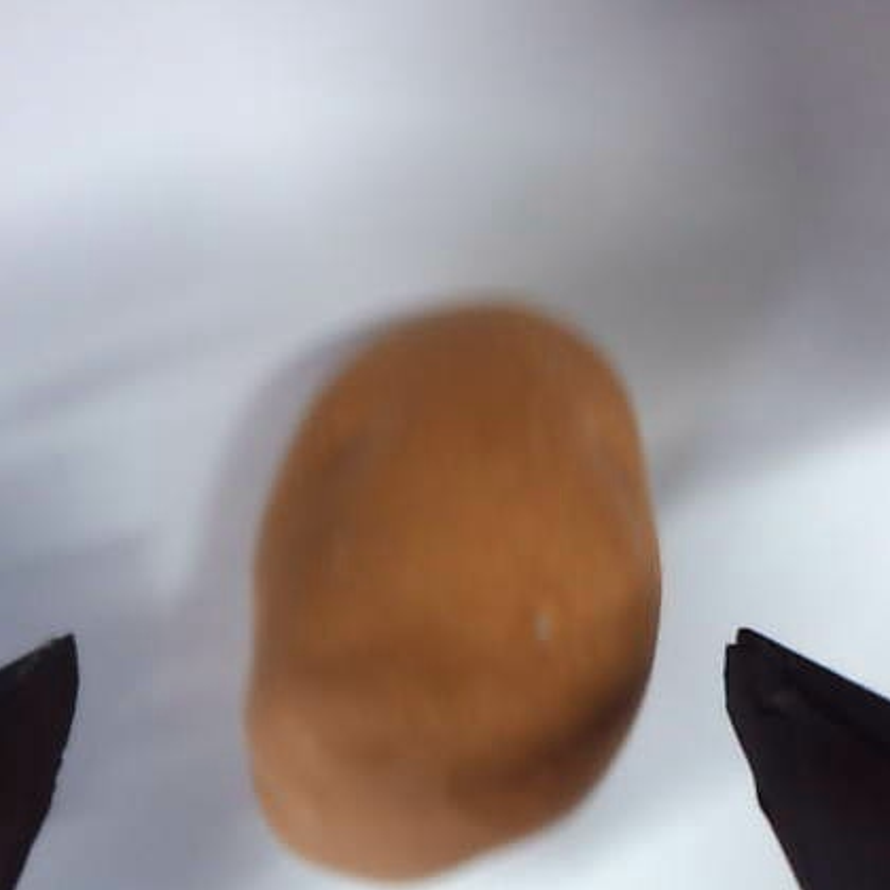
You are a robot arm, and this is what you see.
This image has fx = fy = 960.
fingers to the potato at x=454, y=588 forward along the gripper's axis - 1.1 cm
sideways alignment to the potato at x=454, y=588 - 0.7 cm to the right
